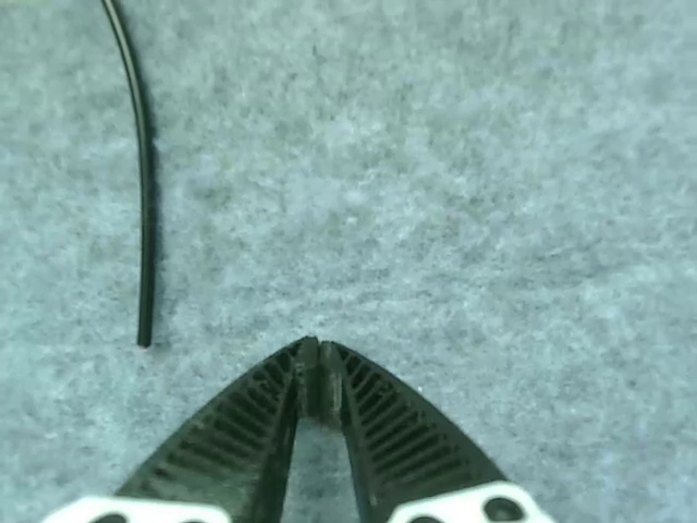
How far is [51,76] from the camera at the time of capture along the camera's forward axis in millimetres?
126

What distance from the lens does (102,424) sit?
0.126m

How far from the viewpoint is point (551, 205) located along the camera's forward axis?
119 millimetres

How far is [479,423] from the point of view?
121 millimetres

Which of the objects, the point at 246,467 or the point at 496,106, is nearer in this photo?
the point at 246,467

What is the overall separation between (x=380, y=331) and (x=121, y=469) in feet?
0.248

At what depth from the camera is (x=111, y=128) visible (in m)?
0.125

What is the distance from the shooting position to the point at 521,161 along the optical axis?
119 millimetres

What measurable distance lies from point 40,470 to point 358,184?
11.0cm

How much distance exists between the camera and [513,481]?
12.1 centimetres

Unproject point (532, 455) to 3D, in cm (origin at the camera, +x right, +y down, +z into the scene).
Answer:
(4.1, 4.7, 12.0)

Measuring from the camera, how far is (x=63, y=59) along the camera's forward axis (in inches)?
4.94

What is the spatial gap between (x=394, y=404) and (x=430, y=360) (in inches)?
1.01

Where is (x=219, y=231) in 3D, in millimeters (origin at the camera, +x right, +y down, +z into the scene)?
(-36, -8, 124)

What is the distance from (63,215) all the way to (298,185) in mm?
61

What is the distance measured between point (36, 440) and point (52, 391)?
1.4cm

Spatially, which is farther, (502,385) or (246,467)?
(502,385)

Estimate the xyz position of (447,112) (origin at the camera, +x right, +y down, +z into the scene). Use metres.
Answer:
(0.021, -0.037, 0.120)

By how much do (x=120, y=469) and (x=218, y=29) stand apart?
114mm

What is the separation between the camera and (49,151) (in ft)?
0.413

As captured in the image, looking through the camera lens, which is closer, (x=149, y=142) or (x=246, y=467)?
(x=246, y=467)
